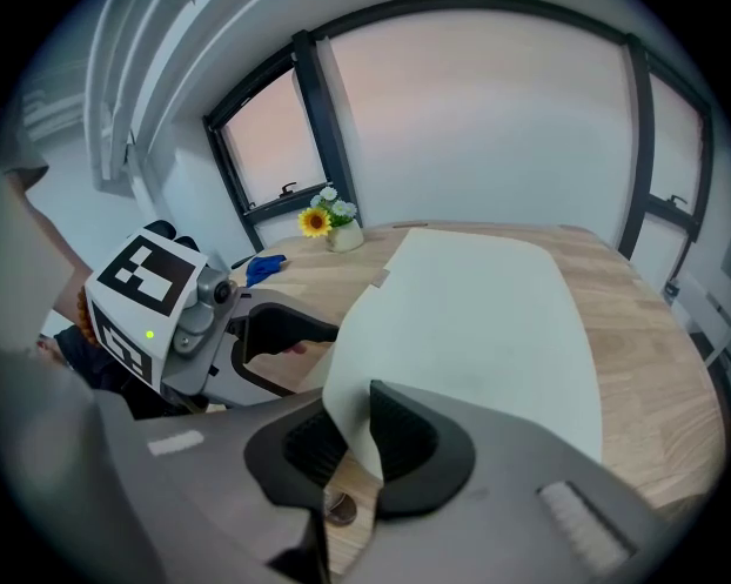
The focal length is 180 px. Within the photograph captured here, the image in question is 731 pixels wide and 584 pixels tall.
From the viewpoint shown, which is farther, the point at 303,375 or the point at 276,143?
the point at 276,143

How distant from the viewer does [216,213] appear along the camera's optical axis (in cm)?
96.7

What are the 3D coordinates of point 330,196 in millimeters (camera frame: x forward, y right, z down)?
(442, -94, -259)

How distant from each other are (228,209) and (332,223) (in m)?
1.159

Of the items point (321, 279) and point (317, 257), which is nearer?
point (321, 279)

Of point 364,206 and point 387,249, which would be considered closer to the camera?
point 387,249

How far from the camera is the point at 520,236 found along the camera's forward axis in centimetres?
39.2

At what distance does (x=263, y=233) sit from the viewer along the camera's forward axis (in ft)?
4.096

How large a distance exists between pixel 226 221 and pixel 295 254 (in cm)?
95.9

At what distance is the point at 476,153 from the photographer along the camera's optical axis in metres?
0.595

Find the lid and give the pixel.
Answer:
(480,311)

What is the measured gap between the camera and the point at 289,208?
1029mm

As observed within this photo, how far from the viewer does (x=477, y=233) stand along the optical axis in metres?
0.448

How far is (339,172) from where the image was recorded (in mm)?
775

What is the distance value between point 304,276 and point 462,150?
33.57 inches

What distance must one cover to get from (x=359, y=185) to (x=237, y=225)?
97.4 centimetres

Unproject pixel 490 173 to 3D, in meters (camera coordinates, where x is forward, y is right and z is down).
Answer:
(0.624, 0.573, -0.547)

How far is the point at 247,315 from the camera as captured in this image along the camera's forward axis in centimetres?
13.7
